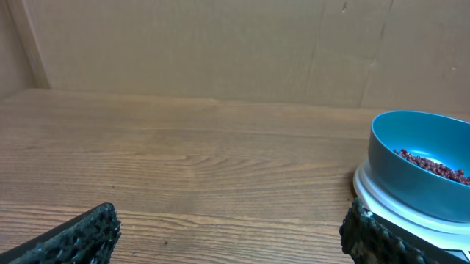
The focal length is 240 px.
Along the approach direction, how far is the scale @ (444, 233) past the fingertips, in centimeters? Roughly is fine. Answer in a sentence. Measured along the approach axis, the fingertips are short of the scale @ (444, 233) by 12 cm.
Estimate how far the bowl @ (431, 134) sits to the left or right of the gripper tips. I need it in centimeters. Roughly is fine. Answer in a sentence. The off-center distance of the bowl @ (431, 134) from the gripper centerline is 29 cm right.
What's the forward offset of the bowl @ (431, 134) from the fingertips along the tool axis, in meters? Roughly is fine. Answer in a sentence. The gripper's remaining advance to be level with the bowl @ (431, 134) is 0.24 m.
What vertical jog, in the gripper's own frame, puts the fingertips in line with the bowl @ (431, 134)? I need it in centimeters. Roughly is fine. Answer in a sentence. The up/down offset of the bowl @ (431, 134) from the tool axis, in the gripper's own frame, is 8 cm down.
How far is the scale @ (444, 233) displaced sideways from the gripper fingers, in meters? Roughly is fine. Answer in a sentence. With respect to the gripper tips, the lateral displacement of the scale @ (444, 233) is 0.23 m right.
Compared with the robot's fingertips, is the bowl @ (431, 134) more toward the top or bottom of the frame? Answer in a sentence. The bowl @ (431, 134) is nearer the top of the frame than the robot's fingertips.
